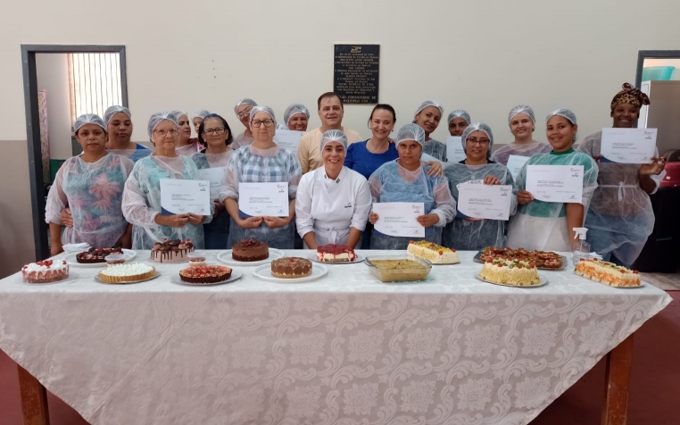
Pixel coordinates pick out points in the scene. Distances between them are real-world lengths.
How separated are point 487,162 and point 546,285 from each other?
149 cm

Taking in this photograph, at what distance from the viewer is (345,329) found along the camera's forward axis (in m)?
2.31

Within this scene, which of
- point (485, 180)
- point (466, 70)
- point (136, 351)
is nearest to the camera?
point (136, 351)

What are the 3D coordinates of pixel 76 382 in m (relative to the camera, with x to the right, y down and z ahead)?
(-1.40, 0.90, 2.34)

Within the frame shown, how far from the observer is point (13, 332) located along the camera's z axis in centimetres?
230

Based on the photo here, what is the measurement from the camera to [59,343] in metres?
2.31

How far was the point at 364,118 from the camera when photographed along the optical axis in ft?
18.9

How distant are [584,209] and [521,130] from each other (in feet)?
3.45

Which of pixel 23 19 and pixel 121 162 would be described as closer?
pixel 121 162

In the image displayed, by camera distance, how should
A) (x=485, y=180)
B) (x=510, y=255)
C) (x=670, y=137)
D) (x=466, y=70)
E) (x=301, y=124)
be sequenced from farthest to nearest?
1. (x=670, y=137)
2. (x=466, y=70)
3. (x=301, y=124)
4. (x=485, y=180)
5. (x=510, y=255)

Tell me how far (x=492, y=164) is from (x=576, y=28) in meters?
3.24

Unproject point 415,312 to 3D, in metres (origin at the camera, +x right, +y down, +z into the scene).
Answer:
(0.39, 0.52, 2.31)

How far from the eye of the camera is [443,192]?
3.48 meters

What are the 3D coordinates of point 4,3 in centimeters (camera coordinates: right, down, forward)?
(-416, -259, 549)

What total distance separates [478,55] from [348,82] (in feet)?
5.48

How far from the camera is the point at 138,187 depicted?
324 centimetres

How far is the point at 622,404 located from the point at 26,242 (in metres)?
6.64

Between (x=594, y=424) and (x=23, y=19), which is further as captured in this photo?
(x=23, y=19)

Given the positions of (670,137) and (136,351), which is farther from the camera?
(670,137)

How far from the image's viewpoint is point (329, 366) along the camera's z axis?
233 centimetres

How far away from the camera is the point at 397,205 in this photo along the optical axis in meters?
3.29

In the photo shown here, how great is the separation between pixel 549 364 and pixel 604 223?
2.18 m

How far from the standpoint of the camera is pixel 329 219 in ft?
11.2
